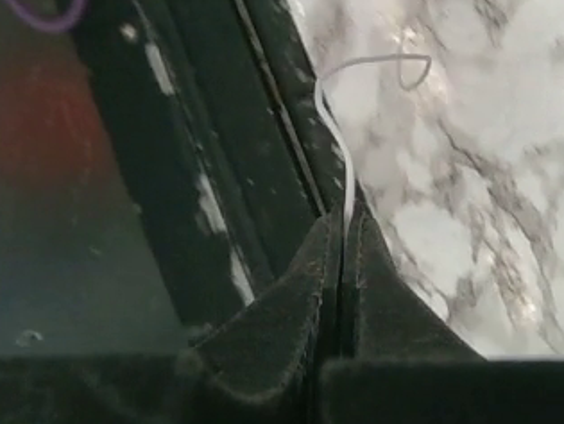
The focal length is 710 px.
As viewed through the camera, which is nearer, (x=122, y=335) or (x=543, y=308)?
(x=543, y=308)

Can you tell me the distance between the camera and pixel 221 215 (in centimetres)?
47.2

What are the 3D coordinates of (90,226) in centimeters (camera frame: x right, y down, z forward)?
(-13.4, 0.9, 52.3)

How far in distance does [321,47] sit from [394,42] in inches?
1.86

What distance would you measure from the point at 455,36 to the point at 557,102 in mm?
68

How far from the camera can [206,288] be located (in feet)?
1.60

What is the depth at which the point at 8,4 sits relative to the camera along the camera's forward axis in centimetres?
52.8

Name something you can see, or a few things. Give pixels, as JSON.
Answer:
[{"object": "thin white wire", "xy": [346, 151]}]

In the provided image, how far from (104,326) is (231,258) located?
0.12 metres

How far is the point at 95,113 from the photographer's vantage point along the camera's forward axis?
506mm

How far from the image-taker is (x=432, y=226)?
409 mm

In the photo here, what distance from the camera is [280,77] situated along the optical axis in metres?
0.44

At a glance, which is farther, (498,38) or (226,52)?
(226,52)

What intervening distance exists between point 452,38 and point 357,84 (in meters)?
0.06

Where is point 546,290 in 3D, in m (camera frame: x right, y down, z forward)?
(0.148, 0.045, 0.384)

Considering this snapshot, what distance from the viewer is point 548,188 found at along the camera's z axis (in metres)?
0.37

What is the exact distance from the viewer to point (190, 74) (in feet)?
1.53

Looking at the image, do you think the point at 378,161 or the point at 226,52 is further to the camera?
the point at 226,52
